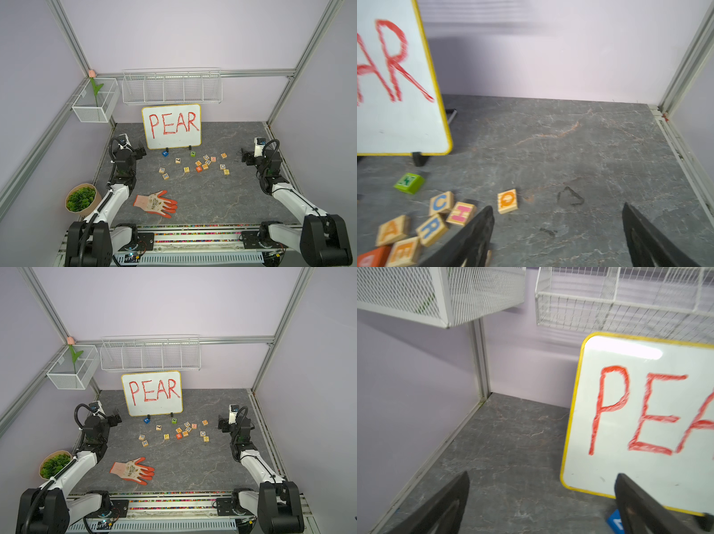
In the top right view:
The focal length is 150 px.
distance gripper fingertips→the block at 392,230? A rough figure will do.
31 cm
